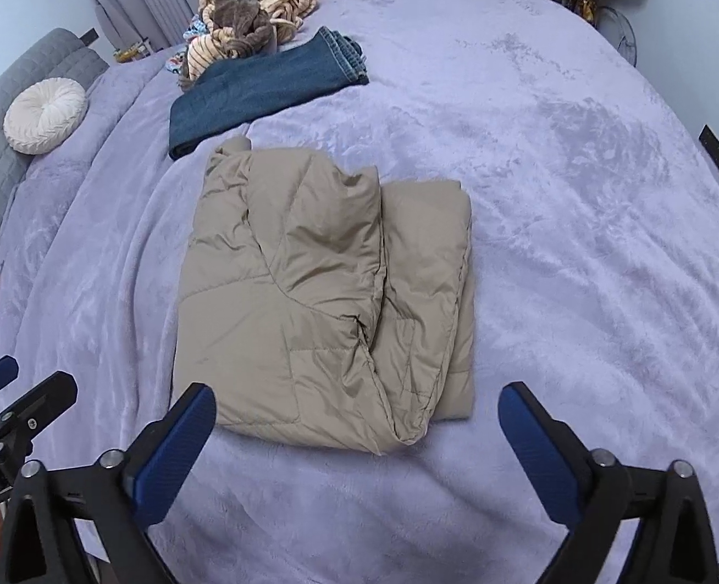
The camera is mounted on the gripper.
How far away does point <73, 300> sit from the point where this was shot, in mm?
452

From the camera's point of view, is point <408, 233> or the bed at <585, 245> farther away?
bed at <585, 245>

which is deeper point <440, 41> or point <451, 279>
point <440, 41>

